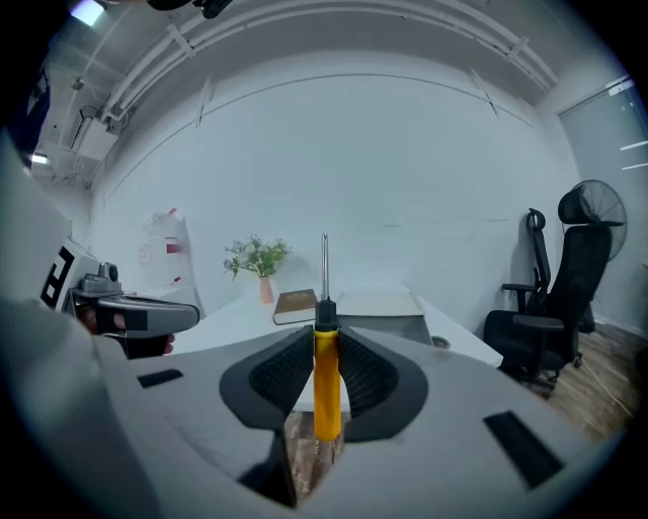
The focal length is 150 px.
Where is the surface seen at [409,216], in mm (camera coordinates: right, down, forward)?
(442, -209, 734)

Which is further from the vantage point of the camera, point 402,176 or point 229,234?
point 229,234

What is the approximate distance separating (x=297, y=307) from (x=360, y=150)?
33.18 inches

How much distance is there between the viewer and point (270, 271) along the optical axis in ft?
2.271

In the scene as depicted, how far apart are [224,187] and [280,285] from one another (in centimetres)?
70.9

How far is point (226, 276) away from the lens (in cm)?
84.3

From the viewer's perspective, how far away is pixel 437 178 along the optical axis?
0.703 meters

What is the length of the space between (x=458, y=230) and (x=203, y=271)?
160.6 cm

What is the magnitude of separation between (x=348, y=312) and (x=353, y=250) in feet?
1.417

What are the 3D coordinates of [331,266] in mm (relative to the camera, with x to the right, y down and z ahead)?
(30, 52, 784)

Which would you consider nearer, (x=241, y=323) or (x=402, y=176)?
(x=241, y=323)

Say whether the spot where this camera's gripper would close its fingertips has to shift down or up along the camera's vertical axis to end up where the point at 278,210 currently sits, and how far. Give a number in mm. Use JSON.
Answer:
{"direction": "up", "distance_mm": 300}

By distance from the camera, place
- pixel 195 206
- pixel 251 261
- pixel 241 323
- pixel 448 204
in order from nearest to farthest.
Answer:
pixel 241 323 → pixel 251 261 → pixel 448 204 → pixel 195 206

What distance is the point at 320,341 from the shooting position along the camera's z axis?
10.6cm

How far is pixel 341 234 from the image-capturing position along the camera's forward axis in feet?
2.527

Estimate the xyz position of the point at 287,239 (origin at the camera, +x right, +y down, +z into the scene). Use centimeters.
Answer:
(-20.6, -8.7, 79.6)

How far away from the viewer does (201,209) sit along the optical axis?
82.8 cm

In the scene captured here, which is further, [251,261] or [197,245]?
[197,245]

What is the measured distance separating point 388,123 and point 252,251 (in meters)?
1.035

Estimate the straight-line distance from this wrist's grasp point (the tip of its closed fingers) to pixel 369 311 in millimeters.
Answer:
304

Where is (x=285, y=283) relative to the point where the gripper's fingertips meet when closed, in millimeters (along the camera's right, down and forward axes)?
(-216, 96, 706)

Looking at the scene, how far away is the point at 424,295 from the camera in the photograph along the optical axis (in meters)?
0.754

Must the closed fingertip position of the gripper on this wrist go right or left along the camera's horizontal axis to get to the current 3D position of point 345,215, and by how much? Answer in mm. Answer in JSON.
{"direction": "right", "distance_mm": 110}

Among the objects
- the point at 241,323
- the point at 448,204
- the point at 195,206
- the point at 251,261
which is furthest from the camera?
the point at 195,206

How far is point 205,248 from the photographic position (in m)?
0.843

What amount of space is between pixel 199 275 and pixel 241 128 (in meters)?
1.035

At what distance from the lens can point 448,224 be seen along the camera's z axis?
0.717 metres
